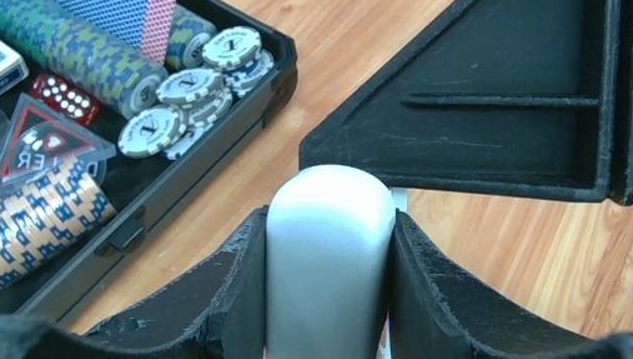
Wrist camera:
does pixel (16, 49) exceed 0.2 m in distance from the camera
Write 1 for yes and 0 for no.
1

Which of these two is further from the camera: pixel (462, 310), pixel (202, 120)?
Pixel (202, 120)

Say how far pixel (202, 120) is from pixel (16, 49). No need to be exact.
0.13 m

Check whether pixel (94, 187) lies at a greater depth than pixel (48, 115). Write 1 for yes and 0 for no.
0

